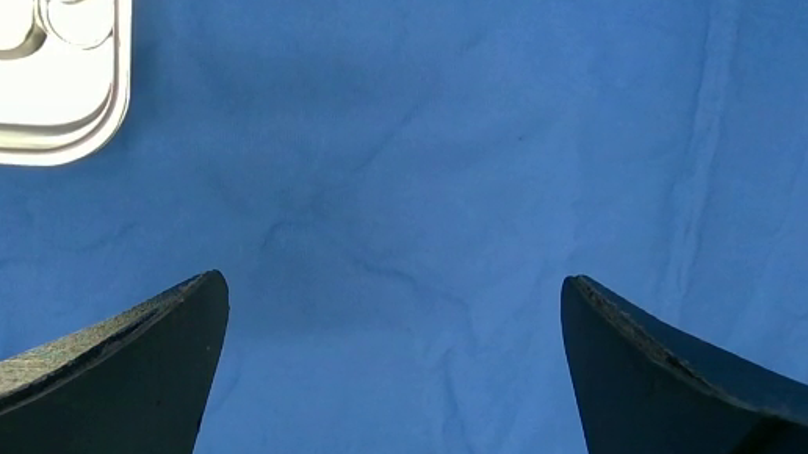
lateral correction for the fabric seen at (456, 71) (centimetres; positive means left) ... -2.2
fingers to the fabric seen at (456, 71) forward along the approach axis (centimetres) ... 16.8
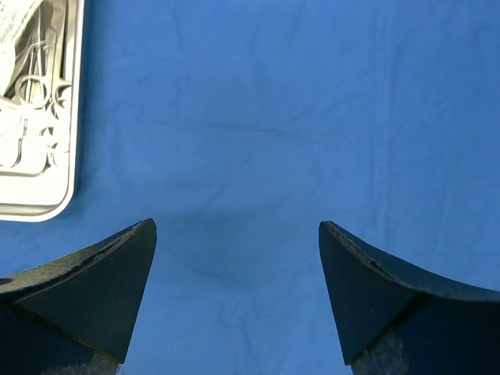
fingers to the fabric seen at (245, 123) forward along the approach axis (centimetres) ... 17.6
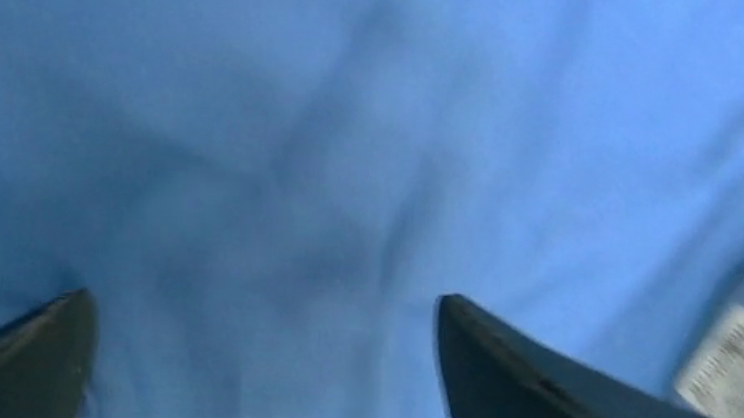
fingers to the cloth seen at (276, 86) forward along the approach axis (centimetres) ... 5.5
